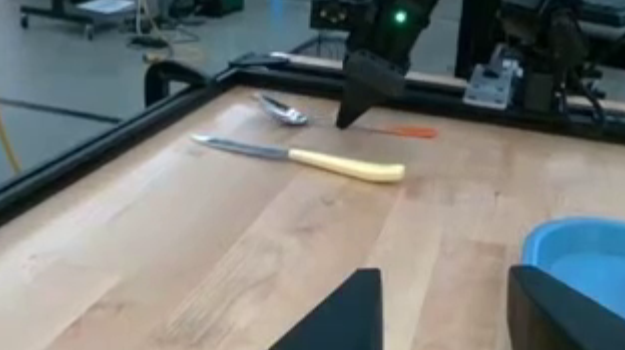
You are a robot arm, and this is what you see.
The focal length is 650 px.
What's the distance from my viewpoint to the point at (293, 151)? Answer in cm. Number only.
62.5
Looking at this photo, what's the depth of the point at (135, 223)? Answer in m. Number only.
0.503
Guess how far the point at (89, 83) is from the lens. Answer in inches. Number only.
139.9
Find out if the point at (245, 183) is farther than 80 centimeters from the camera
no
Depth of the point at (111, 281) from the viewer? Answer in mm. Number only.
433
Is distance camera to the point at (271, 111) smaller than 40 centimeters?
no
